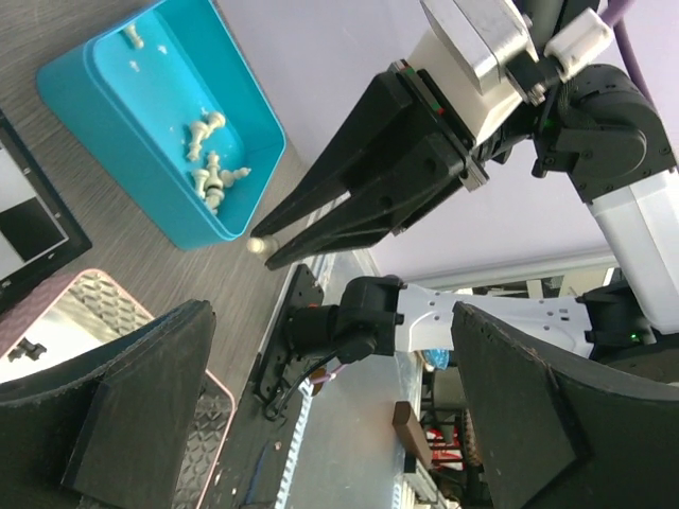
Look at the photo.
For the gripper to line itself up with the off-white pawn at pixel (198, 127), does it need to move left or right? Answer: left
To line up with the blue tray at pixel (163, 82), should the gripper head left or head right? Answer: left
